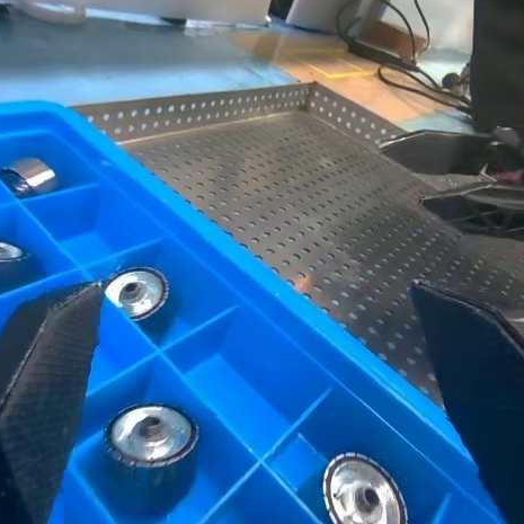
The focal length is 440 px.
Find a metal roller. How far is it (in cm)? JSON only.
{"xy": [152, 438], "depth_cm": 16.0}
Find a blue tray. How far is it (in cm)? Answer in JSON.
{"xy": [282, 391], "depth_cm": 20.6}
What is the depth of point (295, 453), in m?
0.197
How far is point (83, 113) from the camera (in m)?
0.348
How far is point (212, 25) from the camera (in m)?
0.802
